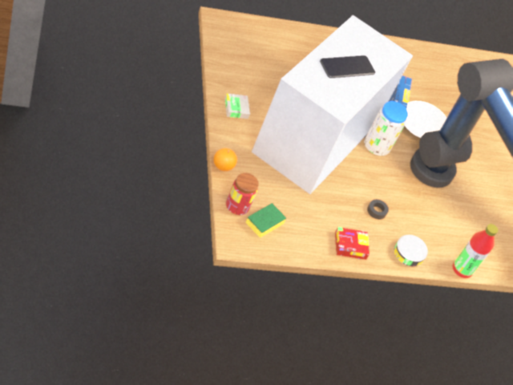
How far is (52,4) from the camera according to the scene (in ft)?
14.514

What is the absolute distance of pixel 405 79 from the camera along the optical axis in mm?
3130

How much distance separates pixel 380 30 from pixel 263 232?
7.893ft

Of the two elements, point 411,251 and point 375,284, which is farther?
point 375,284

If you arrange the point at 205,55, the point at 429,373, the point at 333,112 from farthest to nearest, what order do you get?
1. the point at 429,373
2. the point at 205,55
3. the point at 333,112

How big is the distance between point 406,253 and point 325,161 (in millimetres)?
323

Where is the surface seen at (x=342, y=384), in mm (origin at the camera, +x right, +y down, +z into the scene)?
(298, 663, 3647)

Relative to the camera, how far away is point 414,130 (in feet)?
10.286

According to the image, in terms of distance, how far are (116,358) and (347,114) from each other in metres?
1.292

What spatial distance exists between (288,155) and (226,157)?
16.9 centimetres

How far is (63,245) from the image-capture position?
3.696 m

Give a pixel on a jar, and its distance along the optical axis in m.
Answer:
[242,194], 2.690 m

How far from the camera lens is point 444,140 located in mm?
2914

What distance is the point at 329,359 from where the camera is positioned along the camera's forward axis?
369.6 cm

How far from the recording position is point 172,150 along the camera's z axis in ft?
13.456

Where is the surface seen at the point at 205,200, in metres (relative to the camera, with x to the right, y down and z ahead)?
(-0.192, 0.032, 3.989)

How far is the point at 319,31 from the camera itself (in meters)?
3.304

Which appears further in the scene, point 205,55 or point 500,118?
point 205,55
